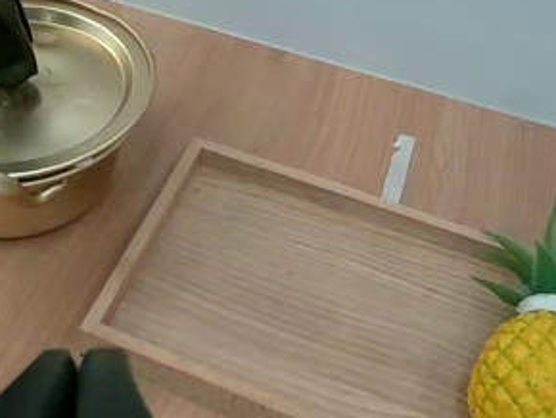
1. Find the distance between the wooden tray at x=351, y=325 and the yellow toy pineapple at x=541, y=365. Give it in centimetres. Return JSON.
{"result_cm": 10.3}
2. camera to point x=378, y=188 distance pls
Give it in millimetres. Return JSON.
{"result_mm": 510}
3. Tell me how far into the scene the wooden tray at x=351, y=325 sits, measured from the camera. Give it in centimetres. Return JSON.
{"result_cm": 42.5}
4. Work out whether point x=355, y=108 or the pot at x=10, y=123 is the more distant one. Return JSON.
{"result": "point x=355, y=108"}
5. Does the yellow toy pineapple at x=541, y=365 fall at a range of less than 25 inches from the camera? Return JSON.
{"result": true}
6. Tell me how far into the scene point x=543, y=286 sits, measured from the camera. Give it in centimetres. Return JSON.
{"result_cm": 39.7}
